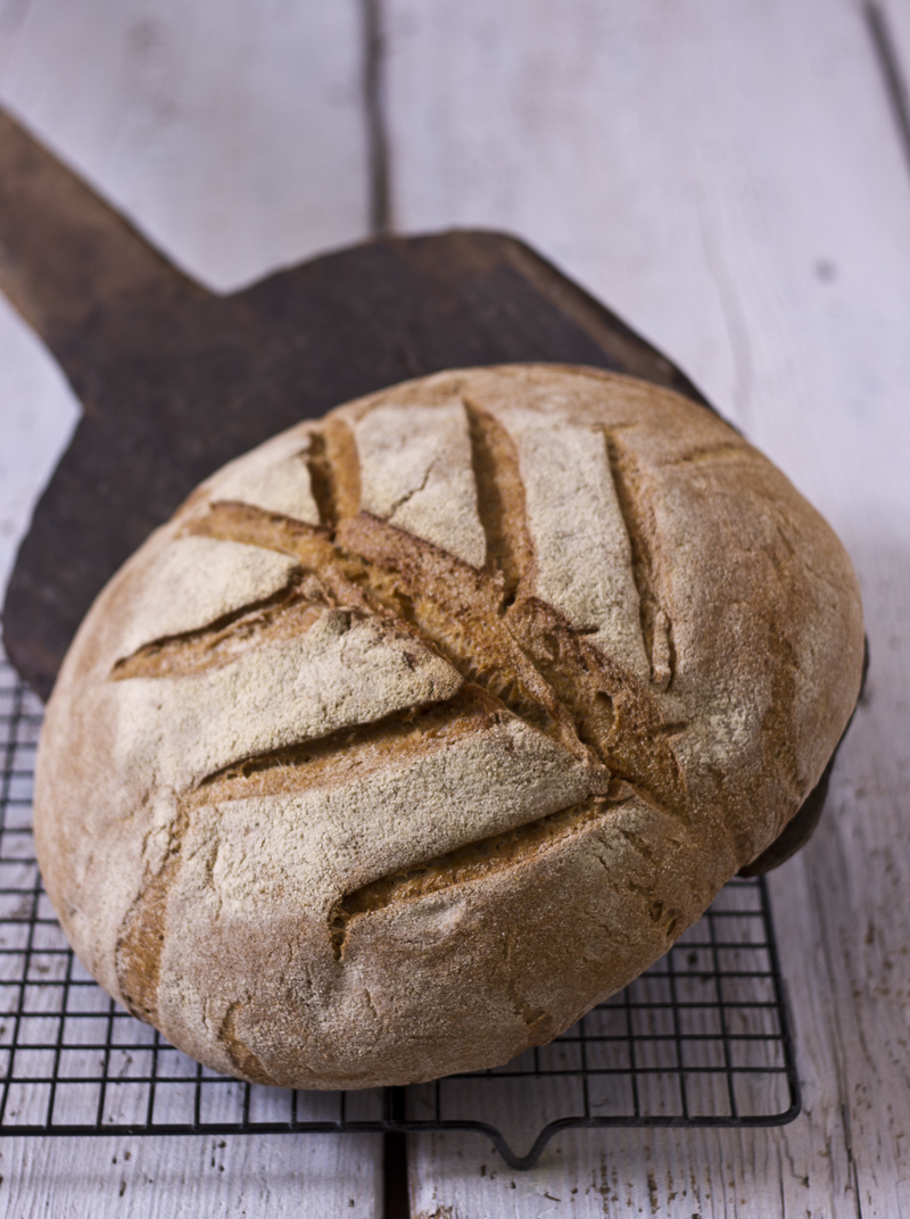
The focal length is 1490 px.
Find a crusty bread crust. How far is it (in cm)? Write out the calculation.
Position in the image: (438, 726)
Edge pixels: (72, 938), (804, 500)
Span in pixels = sqrt((804 - 72)^2 + (938 - 500)^2) = 853 px
Real span ≈ 24.0 cm
Distance from the camera = focal length * real span / span in pixels = 1490 * 24.0 / 853 = 41.9 cm
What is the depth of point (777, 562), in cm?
43.7
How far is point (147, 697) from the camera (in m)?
0.432
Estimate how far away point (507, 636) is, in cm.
41.9
